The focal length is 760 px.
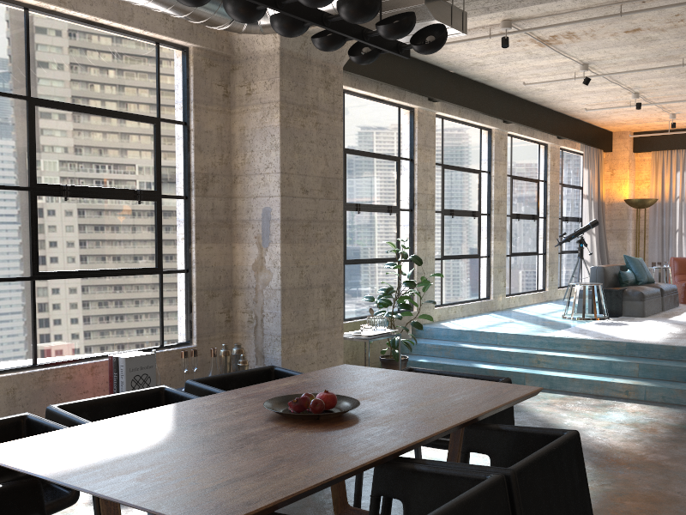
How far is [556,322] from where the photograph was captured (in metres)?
9.80

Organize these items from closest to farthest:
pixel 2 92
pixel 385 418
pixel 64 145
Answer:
1. pixel 385 418
2. pixel 2 92
3. pixel 64 145

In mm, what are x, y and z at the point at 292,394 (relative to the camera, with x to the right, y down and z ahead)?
(-238, 649, 3592)

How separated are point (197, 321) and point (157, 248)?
2.41ft

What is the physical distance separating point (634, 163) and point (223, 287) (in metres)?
11.4

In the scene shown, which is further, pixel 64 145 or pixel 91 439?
pixel 64 145

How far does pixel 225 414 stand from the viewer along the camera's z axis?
3.39 metres

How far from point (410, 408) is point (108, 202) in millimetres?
3380

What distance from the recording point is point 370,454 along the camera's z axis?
2748 millimetres

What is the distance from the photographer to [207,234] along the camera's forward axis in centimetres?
662

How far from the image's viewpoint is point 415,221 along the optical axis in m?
9.52

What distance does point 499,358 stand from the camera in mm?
8375

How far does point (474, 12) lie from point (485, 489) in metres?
4.54

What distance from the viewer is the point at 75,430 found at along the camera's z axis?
3.11m

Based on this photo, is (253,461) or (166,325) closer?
(253,461)

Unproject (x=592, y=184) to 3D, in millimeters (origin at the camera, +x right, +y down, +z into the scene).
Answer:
(4730, -1369, 14409)

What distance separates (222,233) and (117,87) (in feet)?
5.06

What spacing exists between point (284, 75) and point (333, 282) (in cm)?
194

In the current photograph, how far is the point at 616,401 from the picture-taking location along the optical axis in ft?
23.4

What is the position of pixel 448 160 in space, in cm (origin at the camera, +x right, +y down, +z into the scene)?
(143, -130, 1030)

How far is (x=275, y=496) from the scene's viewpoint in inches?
90.5

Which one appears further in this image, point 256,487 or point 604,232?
point 604,232

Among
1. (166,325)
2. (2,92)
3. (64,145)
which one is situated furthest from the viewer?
(166,325)
